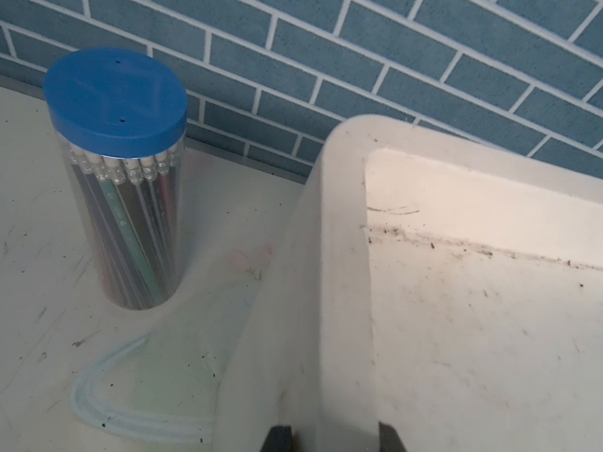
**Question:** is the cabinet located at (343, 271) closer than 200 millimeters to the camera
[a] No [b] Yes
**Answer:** [b]

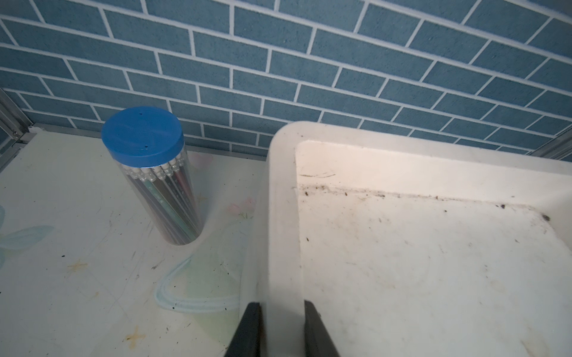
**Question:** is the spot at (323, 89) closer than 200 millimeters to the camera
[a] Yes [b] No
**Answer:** [b]

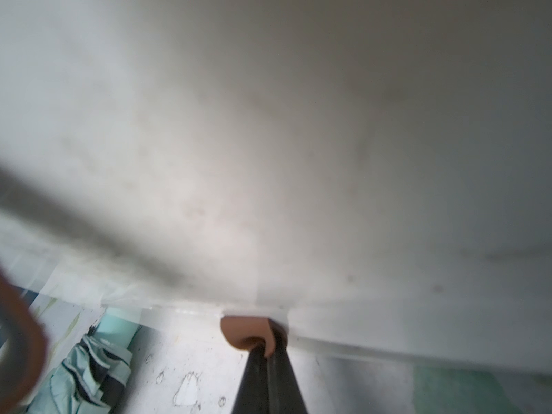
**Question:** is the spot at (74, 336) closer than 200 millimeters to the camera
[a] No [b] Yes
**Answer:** [a]

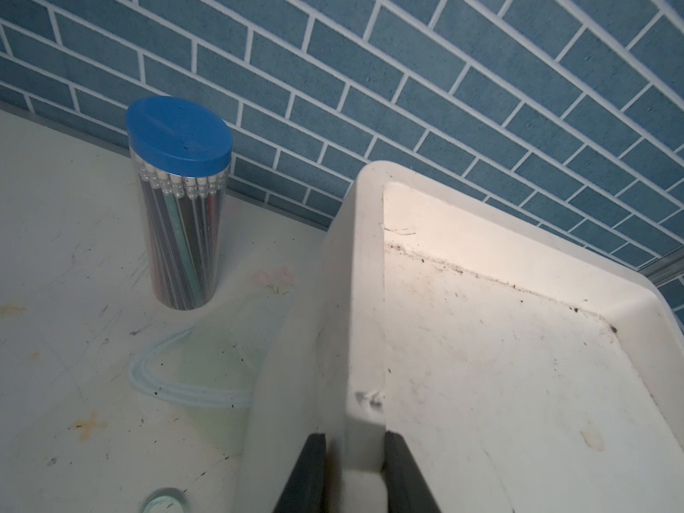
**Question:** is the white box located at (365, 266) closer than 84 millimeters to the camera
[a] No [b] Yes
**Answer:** [a]

